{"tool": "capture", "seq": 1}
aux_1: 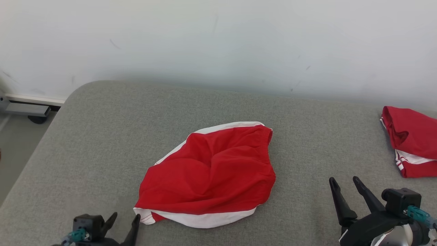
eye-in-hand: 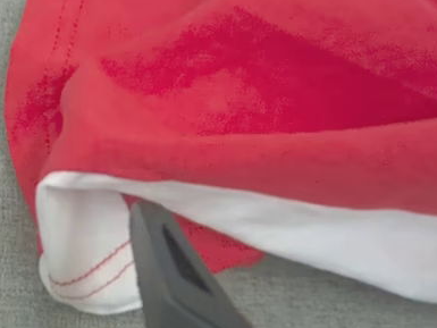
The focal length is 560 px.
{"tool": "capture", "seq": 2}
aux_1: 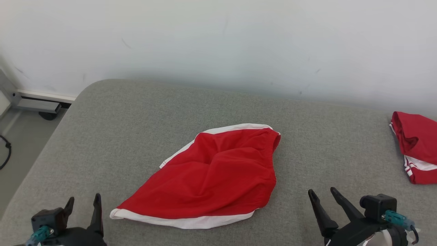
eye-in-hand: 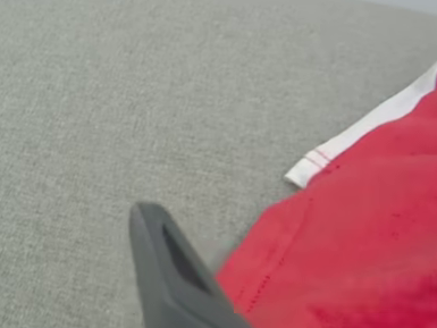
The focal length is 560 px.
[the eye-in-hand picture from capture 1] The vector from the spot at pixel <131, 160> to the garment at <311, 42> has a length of 5.8 centimetres.
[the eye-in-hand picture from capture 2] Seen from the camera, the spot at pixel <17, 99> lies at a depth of 25.6 centimetres.
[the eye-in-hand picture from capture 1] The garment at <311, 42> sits 15.3 centimetres from the camera.
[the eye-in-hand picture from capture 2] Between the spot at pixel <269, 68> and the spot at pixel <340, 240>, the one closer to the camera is the spot at pixel <340, 240>.
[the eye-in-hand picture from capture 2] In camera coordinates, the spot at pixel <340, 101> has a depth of 30.8 centimetres.
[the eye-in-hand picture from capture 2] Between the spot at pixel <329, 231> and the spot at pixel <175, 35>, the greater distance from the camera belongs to the spot at pixel <175, 35>.
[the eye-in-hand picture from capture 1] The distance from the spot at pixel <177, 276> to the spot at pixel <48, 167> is 5.0 centimetres.
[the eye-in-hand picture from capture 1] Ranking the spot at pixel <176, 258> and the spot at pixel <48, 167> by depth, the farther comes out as the spot at pixel <48, 167>.
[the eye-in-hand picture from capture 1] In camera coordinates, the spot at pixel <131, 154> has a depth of 12.2 centimetres.
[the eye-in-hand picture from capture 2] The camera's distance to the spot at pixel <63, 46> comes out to 29.7 centimetres.
